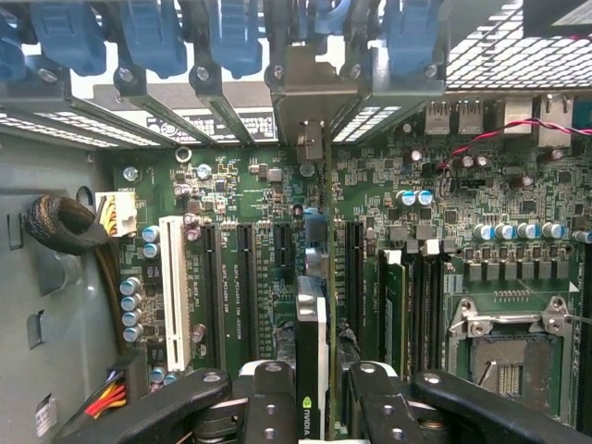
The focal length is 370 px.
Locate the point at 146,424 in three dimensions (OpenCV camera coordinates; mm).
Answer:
(-31, 42, 76)

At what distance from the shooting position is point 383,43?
93mm

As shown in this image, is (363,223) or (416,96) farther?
(363,223)

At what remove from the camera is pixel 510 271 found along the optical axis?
20.8 cm

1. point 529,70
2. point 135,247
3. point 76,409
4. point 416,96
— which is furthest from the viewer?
point 135,247

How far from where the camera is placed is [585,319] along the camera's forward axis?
0.203 meters

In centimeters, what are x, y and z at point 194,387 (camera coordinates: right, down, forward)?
(-2.5, 4.0, 9.0)

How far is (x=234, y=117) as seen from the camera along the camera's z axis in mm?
132

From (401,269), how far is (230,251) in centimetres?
9.5

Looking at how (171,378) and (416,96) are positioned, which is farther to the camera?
(171,378)

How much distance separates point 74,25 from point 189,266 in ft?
0.479

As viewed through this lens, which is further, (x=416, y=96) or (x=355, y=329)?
(x=355, y=329)

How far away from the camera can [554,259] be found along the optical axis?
0.701 feet

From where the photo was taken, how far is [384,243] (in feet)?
0.695

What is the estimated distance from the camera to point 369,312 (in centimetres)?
21.5

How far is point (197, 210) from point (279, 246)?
5.1cm

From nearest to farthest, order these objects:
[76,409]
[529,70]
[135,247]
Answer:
[529,70] < [76,409] < [135,247]

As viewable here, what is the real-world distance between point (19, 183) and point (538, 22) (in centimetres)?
17.8

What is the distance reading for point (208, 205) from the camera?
0.679ft

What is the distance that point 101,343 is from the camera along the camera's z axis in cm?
20.0

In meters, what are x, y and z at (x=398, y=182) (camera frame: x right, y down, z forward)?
(0.059, -0.025, 0.209)

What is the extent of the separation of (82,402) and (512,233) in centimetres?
24.9

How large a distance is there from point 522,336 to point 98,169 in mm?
266
